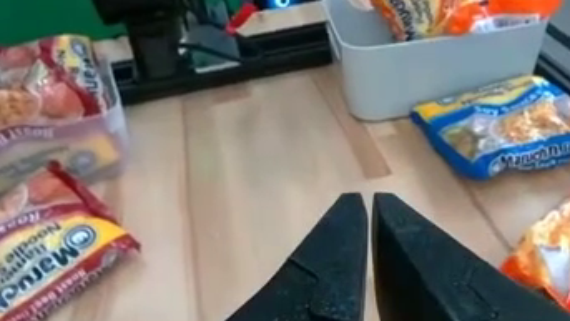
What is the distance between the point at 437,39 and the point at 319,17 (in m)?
0.25

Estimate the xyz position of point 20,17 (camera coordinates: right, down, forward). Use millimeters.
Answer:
(-672, -367, 1412)

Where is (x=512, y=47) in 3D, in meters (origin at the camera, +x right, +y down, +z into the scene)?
(0.200, -0.099, 0.456)

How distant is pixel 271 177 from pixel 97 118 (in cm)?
14.9

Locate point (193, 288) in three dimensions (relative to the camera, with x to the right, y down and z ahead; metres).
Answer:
(-0.060, 0.085, 0.374)

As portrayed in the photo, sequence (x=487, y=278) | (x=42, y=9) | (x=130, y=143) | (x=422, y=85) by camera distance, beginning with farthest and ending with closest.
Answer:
(x=42, y=9) > (x=130, y=143) > (x=422, y=85) > (x=487, y=278)

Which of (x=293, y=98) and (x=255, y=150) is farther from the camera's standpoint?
(x=293, y=98)

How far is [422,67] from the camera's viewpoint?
458 mm

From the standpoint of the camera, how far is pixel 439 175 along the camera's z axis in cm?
42.9

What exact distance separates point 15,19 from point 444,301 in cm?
156.9

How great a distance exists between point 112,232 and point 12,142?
115 millimetres

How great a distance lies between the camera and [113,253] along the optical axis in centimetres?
38.4

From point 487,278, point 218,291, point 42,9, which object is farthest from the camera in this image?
point 42,9

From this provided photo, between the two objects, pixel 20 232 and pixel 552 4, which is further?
pixel 552 4

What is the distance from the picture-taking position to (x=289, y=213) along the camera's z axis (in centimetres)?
41.8

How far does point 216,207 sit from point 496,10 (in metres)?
0.29

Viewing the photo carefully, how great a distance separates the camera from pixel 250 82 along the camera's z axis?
58.5 centimetres

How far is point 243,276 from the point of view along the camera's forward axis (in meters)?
0.38

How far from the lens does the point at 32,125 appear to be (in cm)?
42.7

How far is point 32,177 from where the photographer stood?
0.43 meters

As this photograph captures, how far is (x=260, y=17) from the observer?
2.266 feet

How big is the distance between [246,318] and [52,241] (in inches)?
13.88

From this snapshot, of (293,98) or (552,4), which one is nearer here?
(552,4)
